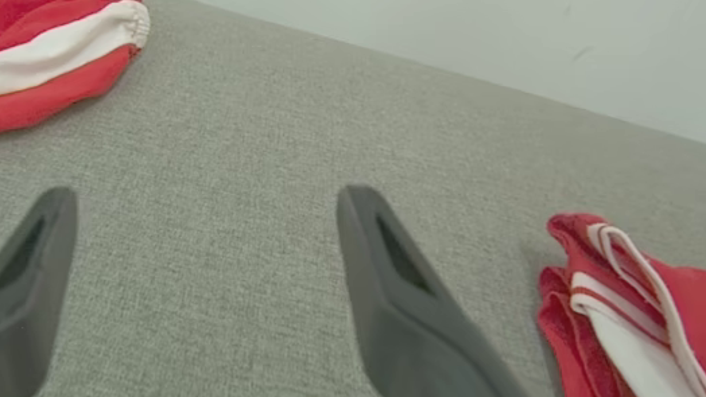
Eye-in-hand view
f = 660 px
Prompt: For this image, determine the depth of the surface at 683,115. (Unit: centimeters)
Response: 70.0 cm

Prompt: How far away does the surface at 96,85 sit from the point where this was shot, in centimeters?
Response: 26.6 cm

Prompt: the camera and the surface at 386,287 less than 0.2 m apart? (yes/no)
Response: yes

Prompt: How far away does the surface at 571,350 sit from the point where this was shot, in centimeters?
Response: 24.9 cm

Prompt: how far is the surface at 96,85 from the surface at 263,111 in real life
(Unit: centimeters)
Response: 8.2 cm

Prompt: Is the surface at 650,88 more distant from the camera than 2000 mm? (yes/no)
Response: no

